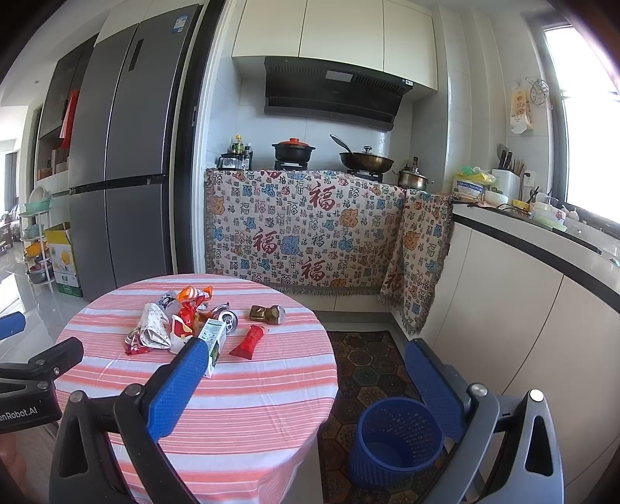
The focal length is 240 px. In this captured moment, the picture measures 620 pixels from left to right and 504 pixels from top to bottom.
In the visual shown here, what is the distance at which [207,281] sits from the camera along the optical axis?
683 mm

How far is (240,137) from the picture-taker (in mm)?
1359

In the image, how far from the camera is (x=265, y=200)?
1008 millimetres

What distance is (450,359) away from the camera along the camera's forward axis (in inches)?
27.63

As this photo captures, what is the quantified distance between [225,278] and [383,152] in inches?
56.88

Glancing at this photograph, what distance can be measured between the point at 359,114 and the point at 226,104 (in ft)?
2.853

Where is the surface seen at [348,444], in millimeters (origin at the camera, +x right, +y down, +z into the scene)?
(145, 590, 629)

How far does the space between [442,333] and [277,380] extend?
70.3cm

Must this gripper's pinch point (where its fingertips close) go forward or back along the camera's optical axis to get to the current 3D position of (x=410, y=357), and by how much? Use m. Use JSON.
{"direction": "back", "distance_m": 0.026}

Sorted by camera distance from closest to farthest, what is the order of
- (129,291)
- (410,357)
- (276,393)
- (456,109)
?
(410,357)
(276,393)
(129,291)
(456,109)

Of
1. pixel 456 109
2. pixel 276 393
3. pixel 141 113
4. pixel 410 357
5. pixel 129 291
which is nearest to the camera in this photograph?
pixel 410 357

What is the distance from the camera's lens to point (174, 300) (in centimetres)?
45.5

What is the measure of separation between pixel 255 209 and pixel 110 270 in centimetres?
95.3

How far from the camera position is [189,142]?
0.852m

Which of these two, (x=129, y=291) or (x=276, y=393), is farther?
(x=129, y=291)

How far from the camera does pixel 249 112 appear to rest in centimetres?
137.0

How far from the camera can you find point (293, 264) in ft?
3.693

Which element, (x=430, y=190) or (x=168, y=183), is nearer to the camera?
(x=168, y=183)

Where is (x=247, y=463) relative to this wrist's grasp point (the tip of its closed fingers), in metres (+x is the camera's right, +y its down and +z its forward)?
(-0.075, 0.212, 0.092)

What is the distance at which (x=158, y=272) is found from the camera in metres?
1.067

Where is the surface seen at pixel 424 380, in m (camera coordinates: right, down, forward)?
(0.053, 0.050, 0.087)

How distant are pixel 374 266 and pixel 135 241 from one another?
1.246 metres

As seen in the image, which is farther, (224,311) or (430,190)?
(430,190)

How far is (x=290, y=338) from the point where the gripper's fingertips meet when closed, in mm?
370

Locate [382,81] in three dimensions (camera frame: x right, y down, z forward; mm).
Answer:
(462, -1109, 1045)

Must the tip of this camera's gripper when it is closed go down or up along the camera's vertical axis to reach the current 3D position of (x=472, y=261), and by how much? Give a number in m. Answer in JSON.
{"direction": "up", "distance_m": 0.059}

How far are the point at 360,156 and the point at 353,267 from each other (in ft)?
1.978
